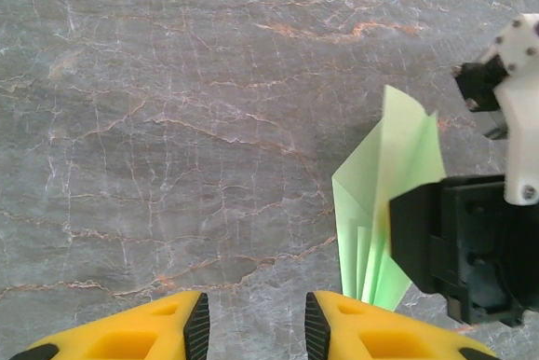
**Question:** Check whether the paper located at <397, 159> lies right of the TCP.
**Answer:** yes

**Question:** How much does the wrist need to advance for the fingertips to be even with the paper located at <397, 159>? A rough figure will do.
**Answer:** Approx. 19 cm.

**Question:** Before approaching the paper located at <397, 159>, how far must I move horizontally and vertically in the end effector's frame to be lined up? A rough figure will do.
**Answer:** 11 cm right, 4 cm down.

